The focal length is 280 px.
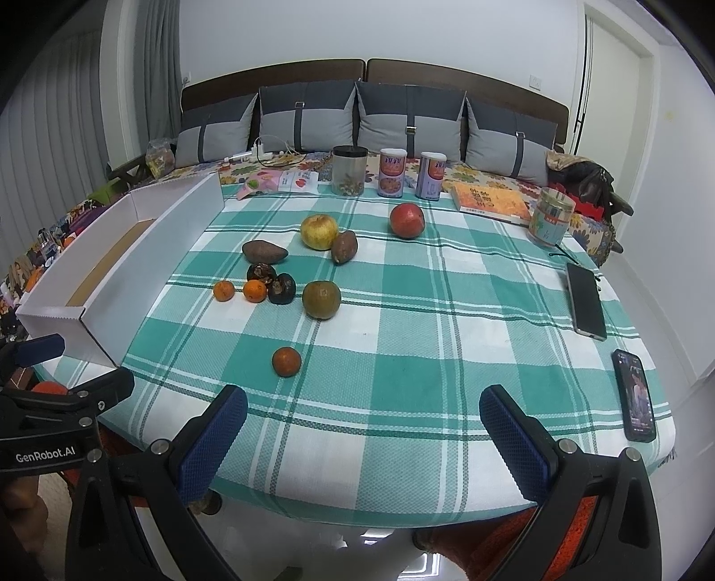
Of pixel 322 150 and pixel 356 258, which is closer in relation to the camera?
pixel 356 258

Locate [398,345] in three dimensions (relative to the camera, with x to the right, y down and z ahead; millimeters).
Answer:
(44, 45, 324)

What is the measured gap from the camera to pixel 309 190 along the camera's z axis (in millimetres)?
643

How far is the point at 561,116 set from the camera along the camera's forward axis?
1.059 meters

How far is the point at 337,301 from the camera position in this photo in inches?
13.19

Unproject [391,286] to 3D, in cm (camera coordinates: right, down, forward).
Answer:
(4.4, -3.0, 40.0)

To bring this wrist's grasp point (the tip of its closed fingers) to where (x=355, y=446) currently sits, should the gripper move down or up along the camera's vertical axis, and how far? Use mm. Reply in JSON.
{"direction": "down", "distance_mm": 93}

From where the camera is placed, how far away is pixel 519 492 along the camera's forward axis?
19.4cm

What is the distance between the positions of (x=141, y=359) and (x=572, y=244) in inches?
35.57

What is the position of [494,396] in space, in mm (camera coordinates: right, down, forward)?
(52, 35, 95)

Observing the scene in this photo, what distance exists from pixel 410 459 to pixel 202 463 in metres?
0.207

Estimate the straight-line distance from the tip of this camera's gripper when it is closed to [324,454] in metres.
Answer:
0.144

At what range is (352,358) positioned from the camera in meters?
0.309

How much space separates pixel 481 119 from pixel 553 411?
1.486 metres

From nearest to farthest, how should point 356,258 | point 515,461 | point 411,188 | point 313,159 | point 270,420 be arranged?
point 515,461 < point 270,420 < point 356,258 < point 411,188 < point 313,159

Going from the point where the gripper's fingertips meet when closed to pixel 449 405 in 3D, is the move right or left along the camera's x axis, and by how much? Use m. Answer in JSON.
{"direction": "right", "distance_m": 0.092}

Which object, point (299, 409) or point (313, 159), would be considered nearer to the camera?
point (299, 409)

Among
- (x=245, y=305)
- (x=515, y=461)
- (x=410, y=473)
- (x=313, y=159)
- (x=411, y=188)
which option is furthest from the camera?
(x=313, y=159)

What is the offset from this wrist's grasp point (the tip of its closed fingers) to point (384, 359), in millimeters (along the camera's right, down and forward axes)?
(26, 22, 180)

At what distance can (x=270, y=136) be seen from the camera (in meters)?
1.225

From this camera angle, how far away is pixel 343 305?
1.215 feet

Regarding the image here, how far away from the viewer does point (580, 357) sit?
306mm

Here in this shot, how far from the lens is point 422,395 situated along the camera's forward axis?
0.902 ft

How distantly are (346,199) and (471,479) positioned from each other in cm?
60.9

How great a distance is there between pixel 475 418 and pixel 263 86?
1.848 meters

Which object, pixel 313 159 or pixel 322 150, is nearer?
pixel 313 159

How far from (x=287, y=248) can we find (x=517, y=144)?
1.386 metres
